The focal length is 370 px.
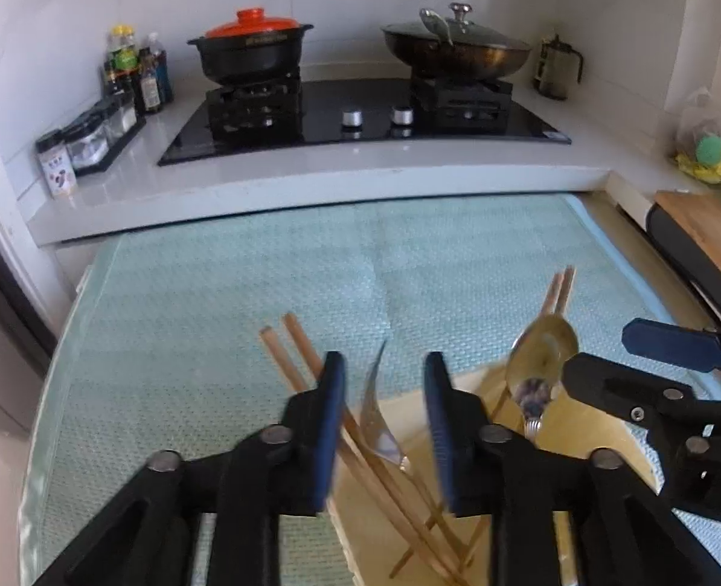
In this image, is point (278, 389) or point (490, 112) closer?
point (278, 389)

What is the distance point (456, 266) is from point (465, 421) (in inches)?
14.26

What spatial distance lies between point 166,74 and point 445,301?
89.4cm

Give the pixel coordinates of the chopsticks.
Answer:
(302, 344)

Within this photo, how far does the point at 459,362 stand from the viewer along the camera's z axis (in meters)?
0.34

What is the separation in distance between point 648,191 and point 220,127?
76.4 centimetres

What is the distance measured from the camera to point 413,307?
0.39 meters

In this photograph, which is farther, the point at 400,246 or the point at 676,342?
the point at 400,246

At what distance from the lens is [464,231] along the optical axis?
47.5 cm

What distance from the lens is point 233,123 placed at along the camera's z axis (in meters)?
0.60

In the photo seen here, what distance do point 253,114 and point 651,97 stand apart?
852mm

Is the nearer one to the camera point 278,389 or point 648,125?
point 278,389

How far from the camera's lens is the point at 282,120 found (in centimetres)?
61.1

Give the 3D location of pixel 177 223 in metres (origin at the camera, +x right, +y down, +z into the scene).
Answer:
(-0.268, -0.097, 0.490)

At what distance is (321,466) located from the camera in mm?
78

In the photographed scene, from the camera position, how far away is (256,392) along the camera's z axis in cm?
31.8

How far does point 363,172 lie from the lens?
1.590ft

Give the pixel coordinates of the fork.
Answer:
[377, 434]

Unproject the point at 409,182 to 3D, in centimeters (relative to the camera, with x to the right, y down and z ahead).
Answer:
(6.8, -15.5, 50.3)
